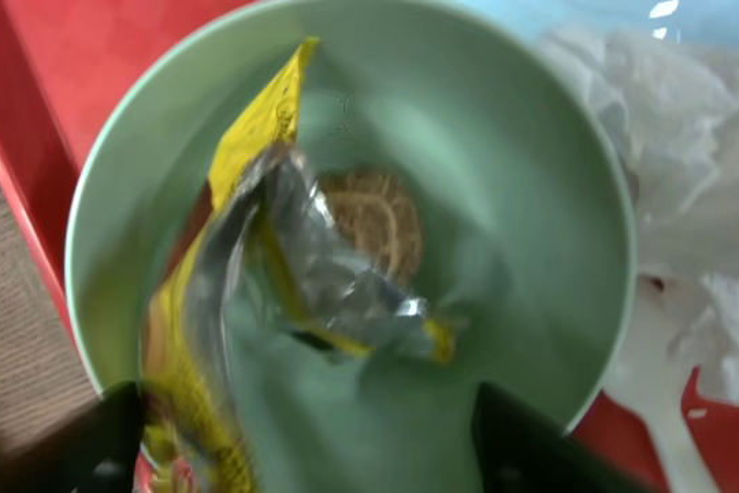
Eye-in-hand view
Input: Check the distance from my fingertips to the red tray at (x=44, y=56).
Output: The separation between the fingertips and the red tray at (x=44, y=56) measures 123 mm.
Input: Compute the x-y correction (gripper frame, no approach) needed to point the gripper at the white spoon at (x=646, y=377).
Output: To line the gripper up with the white spoon at (x=646, y=377) in its own frame, it should move 117 mm to the right and 35 mm down.
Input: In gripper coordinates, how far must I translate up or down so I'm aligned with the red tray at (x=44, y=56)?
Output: The up/down move of the end effector in its own frame that lines it up with the red tray at (x=44, y=56) is 66 mm up.
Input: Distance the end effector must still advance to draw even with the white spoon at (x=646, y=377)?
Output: In the pointing direction, the distance still to close between the jaws and the white spoon at (x=646, y=377) is 46 mm.
